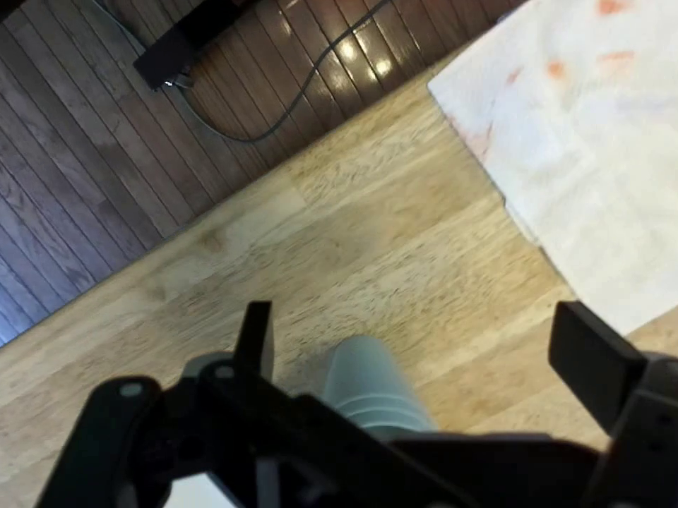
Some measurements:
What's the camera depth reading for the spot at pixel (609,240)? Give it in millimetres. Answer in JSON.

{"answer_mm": 438}

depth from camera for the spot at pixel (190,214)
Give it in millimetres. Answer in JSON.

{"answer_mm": 1366}

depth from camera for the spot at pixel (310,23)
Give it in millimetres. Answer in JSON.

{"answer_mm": 1237}

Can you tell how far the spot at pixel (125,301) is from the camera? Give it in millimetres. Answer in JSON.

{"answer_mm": 450}

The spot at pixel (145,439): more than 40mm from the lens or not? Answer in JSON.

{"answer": true}

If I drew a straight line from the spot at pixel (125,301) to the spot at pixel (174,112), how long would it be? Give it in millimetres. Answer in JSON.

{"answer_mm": 952}

